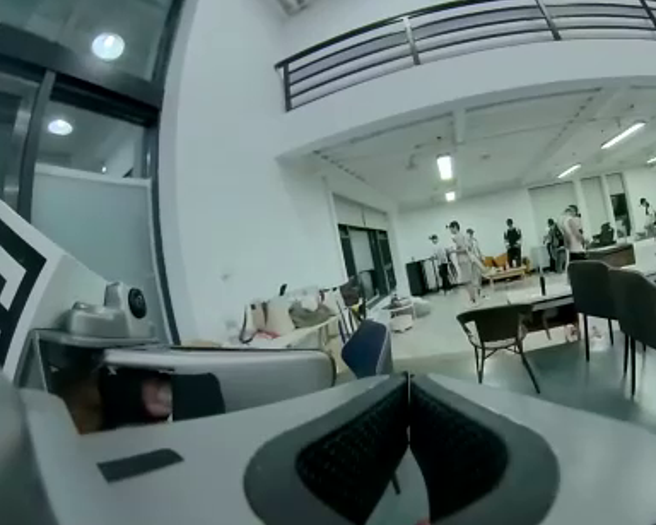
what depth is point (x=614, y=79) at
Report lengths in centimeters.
approximately 116 cm
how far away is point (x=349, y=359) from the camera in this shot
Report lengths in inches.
approximately 55 in
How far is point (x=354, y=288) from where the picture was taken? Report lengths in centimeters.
approximately 237 cm
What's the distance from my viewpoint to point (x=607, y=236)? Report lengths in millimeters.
approximately 3429 mm
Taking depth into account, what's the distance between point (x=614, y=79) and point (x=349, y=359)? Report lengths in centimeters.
approximately 354 cm
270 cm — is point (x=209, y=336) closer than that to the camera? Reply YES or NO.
YES
